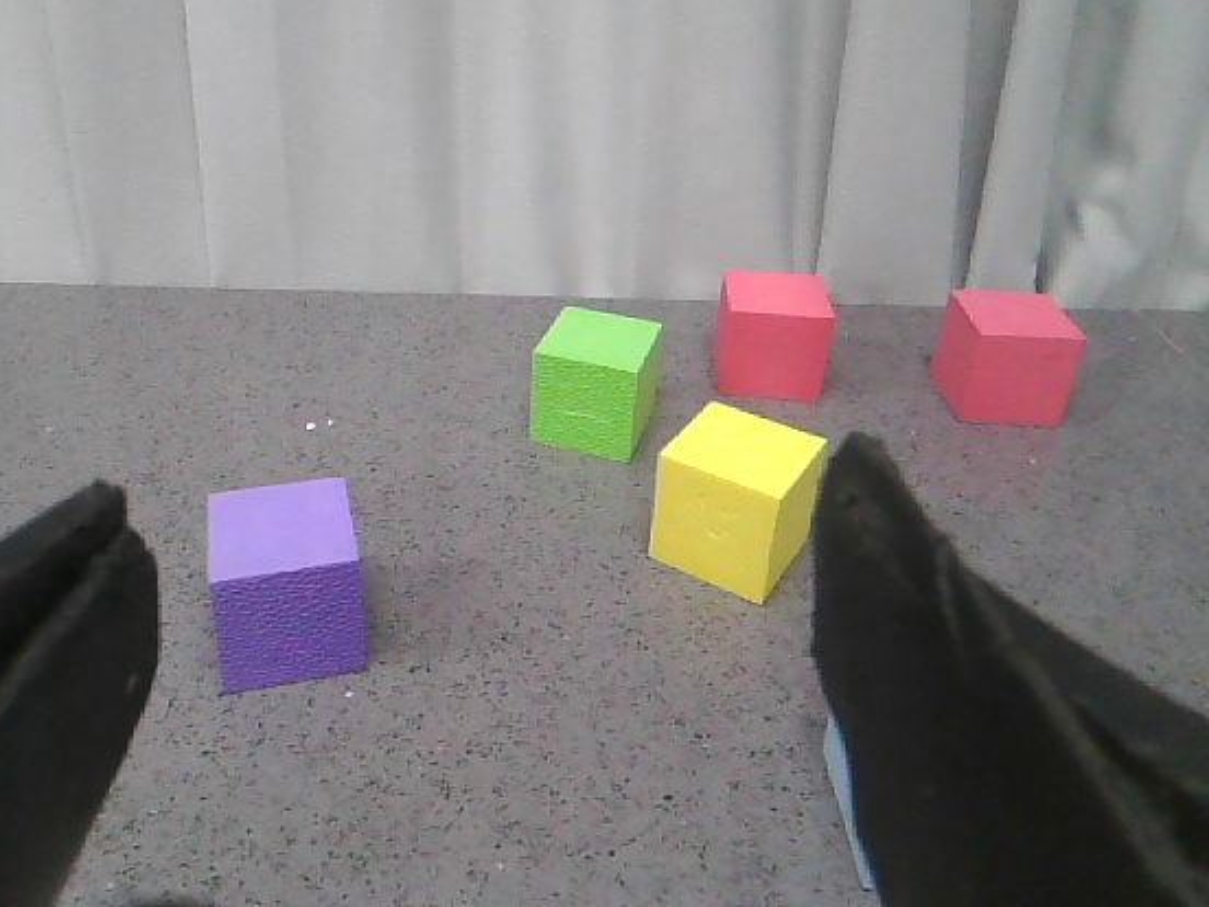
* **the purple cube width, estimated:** 5.9 cm
